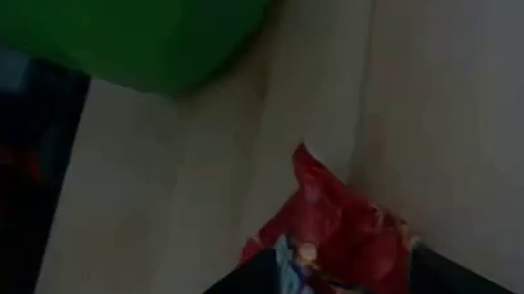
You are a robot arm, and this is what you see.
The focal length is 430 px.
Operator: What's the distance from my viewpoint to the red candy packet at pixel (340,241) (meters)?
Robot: 0.128 m
